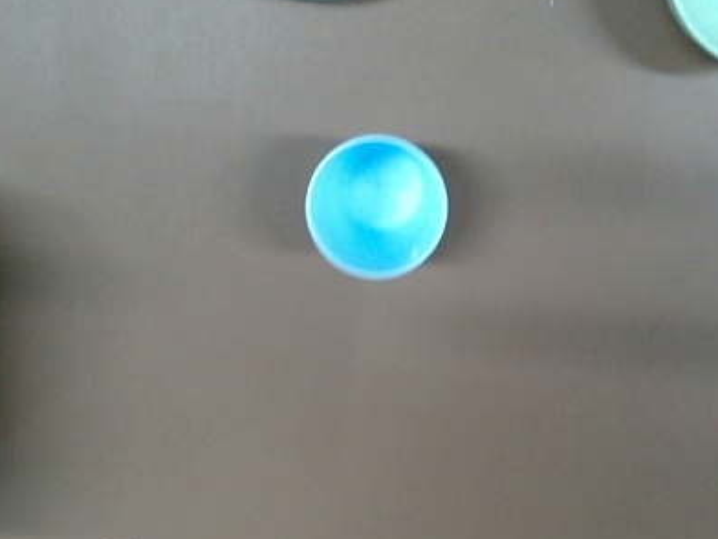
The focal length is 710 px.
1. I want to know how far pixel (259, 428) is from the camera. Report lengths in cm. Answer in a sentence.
From the lens, pixel (259, 428) is about 51.9 centimetres away.
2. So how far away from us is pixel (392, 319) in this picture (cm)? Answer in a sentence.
Pixel (392, 319) appears at a camera distance of 49.2 centimetres.
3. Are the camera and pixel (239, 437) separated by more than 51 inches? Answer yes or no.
No.
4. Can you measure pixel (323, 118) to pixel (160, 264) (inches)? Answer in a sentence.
The distance separating pixel (323, 118) and pixel (160, 264) is roughly 5.9 inches.
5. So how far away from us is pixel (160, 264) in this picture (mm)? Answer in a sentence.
Pixel (160, 264) appears at a camera distance of 493 millimetres.
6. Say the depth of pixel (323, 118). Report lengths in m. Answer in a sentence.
Pixel (323, 118) is at a depth of 0.463 metres.
